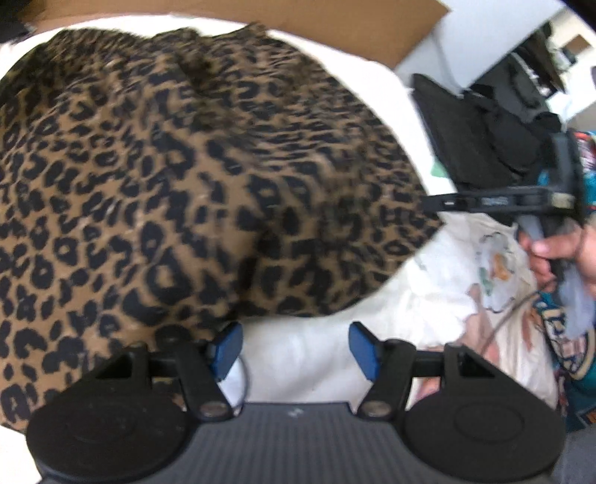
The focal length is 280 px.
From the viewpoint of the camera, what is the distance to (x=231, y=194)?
152 millimetres

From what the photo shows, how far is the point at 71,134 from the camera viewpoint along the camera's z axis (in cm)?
15.3

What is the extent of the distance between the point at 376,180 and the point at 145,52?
0.26m

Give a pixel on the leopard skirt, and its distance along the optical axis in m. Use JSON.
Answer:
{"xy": [194, 178], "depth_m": 0.153}

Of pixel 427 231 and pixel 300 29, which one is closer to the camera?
pixel 427 231

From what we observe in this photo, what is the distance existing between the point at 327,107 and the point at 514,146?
1.581ft

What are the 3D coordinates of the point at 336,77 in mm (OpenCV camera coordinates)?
(52, -234, 296)

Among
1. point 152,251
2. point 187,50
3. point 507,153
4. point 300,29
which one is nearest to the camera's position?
point 152,251

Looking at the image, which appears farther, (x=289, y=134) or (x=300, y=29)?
(x=300, y=29)

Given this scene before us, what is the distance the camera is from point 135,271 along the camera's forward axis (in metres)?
0.14

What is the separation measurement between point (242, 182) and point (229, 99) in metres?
0.12

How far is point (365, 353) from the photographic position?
107 millimetres

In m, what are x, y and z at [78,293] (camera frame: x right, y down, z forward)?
(-0.132, 0.019, 0.132)

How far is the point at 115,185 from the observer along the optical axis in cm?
16.0

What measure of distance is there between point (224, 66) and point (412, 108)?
0.982 ft

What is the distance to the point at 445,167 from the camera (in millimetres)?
337

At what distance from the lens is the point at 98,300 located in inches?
5.35

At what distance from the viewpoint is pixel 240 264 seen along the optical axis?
6.09 inches
